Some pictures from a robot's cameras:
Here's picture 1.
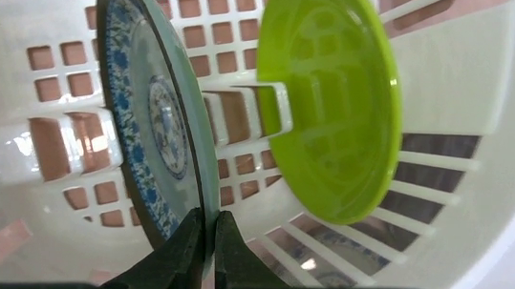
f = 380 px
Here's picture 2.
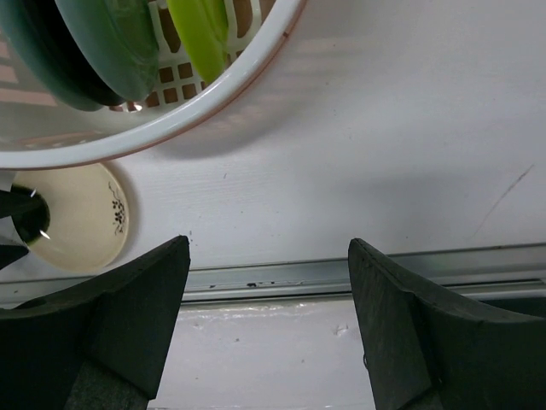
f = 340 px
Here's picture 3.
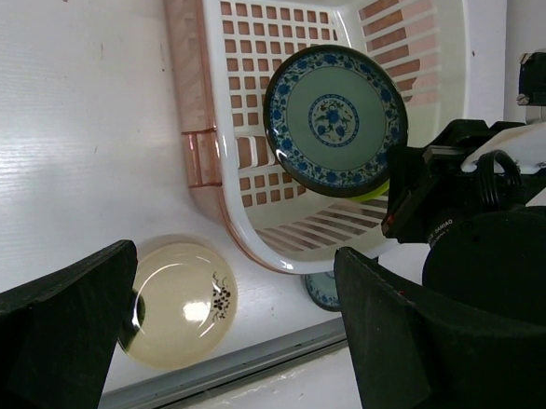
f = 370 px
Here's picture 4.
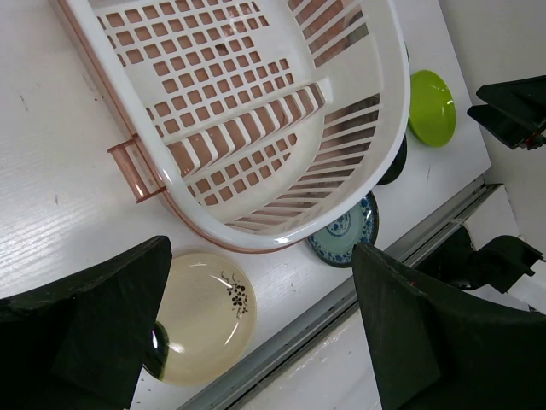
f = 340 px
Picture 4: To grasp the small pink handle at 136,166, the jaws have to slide left.
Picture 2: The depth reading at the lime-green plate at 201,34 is 240 mm.
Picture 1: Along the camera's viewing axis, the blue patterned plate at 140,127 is 212 mm out.
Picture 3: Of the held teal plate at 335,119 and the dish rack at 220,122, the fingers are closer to the dish rack.
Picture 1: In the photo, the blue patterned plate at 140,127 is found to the left of the gripper.
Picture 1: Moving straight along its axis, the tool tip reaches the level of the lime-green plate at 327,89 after 100 mm.
